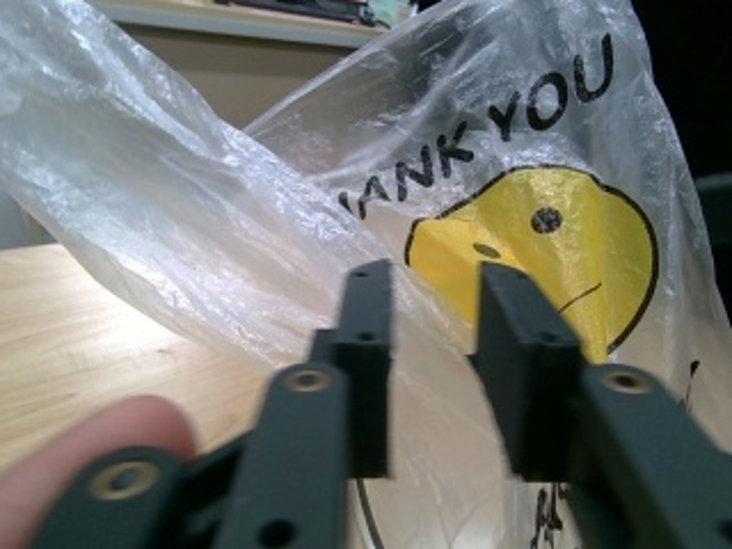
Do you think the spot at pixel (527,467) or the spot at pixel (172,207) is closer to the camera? the spot at pixel (527,467)
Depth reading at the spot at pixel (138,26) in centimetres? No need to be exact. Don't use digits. one hundred thirty-six centimetres
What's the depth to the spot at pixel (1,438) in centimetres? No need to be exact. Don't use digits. twenty-seven centimetres
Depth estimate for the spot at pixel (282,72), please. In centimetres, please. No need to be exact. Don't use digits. one hundred sixty-seven centimetres
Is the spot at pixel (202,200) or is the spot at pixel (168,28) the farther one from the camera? the spot at pixel (168,28)
